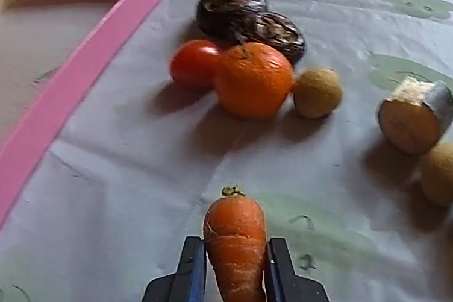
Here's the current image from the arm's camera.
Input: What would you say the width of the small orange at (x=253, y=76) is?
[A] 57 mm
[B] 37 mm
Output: B
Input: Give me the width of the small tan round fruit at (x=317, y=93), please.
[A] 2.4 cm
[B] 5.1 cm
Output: A
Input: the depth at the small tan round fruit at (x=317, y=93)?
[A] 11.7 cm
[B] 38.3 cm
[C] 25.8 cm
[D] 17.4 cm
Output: D
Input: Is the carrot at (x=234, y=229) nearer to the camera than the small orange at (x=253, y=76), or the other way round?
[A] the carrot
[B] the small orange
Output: A
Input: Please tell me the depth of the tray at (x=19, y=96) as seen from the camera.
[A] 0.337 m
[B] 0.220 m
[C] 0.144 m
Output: B
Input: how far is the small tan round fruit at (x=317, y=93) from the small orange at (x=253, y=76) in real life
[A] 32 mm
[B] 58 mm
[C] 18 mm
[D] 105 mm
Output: A
